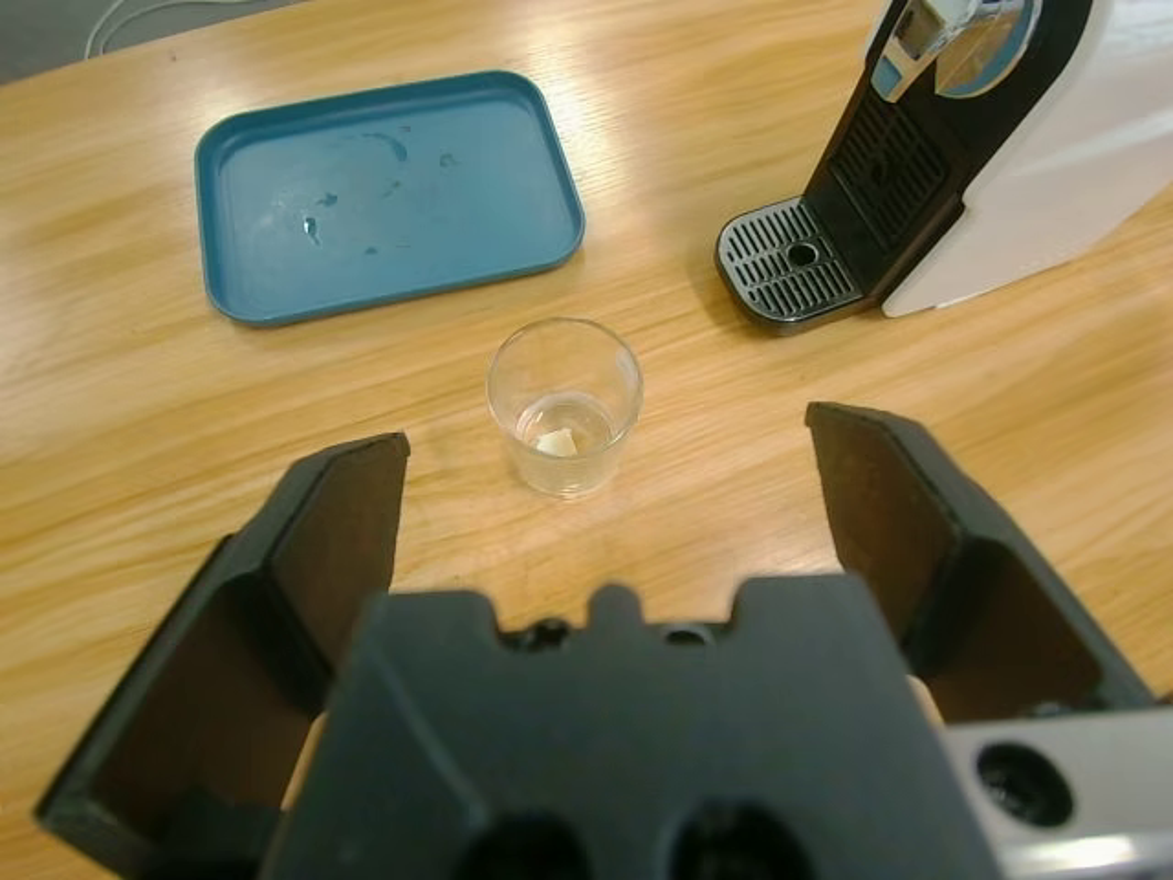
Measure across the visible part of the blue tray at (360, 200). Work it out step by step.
Actual size ≈ 24.2 cm
Opposite edges: (201, 230), (562, 159)
Apparent size = √((562 − 201)² + (230 − 159)²) = 368 px
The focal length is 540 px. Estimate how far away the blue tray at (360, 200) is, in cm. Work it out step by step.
Distance from the camera = focal length × actual size / apparent size = 540 × 24.2 / 368 = 35.5 cm
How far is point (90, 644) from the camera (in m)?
0.279
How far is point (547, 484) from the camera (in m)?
0.300
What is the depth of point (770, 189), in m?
0.391
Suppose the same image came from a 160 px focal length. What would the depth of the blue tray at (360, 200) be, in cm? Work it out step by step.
Distance from the camera = focal length × actual size / apparent size = 160 × 24.2 / 368 = 10.5 cm
